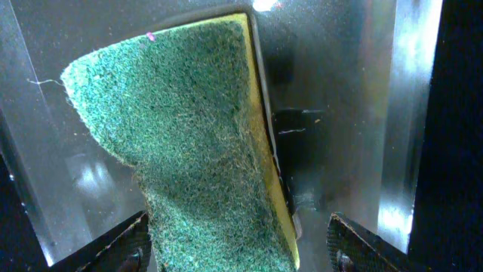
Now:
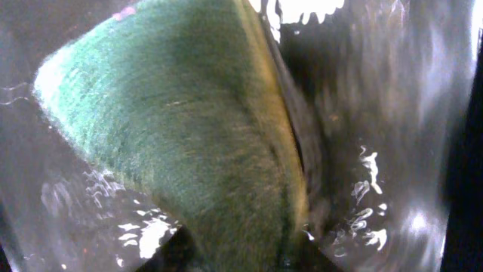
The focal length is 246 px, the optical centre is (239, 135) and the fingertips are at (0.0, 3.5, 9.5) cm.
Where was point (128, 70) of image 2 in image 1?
[142, 83]
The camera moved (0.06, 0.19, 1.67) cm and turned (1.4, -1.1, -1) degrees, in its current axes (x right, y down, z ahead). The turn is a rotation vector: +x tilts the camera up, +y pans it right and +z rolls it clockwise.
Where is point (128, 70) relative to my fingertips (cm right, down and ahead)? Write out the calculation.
Match in image 1: (142, 83)
Lens distortion: small
Without the rotation = (142, 83) rotated by (-1.4, 1.1, 1) degrees = (149, 88)
Parallax in x = 149 - 128 = 21 px
Pixels from centre = 149 - 239 = -90 px
Depth = (focal length * move right - pixels from centre * move ahead) / parallax = (246 * 0.06 - (-90) * 1.67) / 21 = (14.76 - (-150.3)) / 21 = 165.06 / 21 = 7.9 cm
Right of the camera = (x - centre x) * depth / focal length = (128 - 239) * 7.9 / 246 = -3.6 cm
Down from the camera = (y - centre y) * depth / focal length = (70 - 135) * 7.9 / 246 = -2.1 cm
From the fingertips = (right, down, depth) - fingertips = (-3.6, -2.1, 7.9) - (0.0, 3.5, 9.5) = (-3.6, -5.6, -1.6) cm
Between the fingers? no
